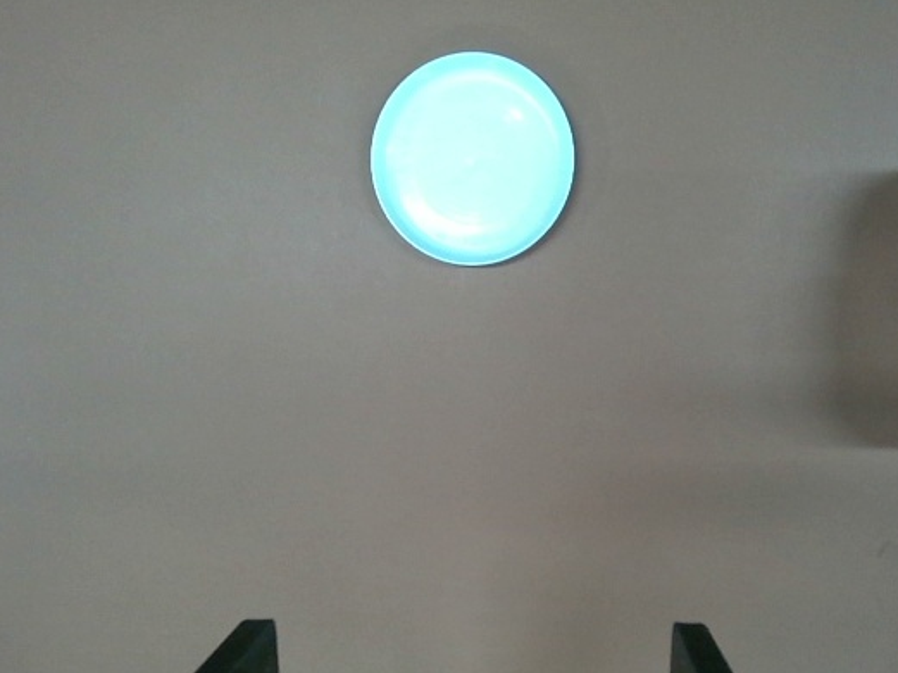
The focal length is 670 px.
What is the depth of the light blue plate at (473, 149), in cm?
58.8
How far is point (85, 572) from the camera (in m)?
0.715
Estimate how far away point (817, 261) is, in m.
0.619
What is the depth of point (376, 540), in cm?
69.1
